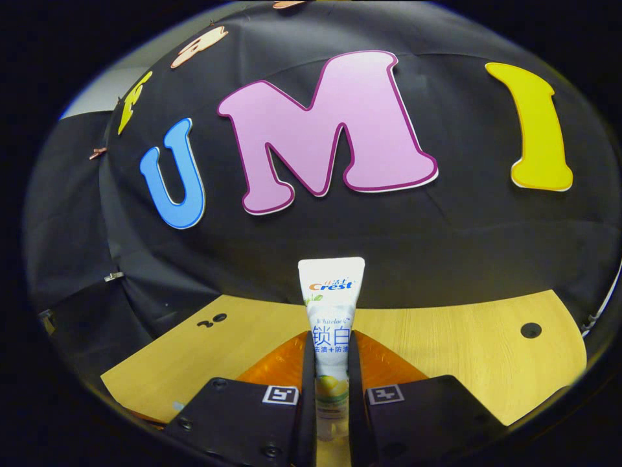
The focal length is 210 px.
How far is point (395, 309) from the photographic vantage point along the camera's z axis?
1.444 ft

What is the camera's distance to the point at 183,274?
0.703 meters

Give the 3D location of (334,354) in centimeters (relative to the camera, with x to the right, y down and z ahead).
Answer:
(1.2, 8.1, 10.4)

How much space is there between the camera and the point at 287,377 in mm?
76

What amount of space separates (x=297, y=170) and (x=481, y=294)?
0.481 meters

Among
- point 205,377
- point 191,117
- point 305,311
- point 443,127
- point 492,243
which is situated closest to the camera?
point 443,127

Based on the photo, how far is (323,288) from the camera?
5.05 inches

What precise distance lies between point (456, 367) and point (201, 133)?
2.443 ft

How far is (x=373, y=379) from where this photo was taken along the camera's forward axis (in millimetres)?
69

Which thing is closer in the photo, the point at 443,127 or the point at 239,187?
the point at 443,127

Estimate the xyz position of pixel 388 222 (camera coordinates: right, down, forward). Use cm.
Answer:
(13.1, -2.1, 33.7)

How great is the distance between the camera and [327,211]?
0.369m

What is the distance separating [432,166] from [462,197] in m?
0.077

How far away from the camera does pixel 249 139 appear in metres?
0.350

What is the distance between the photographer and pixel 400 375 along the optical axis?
0.069m

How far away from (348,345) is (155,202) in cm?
71.1

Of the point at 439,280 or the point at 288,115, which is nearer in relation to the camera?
the point at 288,115

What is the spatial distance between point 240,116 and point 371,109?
250 millimetres

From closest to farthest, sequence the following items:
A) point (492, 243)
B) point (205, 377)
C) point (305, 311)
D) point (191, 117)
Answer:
point (492, 243)
point (205, 377)
point (191, 117)
point (305, 311)

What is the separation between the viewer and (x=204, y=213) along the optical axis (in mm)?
489

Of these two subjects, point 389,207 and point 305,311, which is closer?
point 389,207

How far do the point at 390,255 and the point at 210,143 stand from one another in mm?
470

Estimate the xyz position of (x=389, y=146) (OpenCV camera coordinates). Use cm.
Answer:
(11.5, -15.0, 27.4)
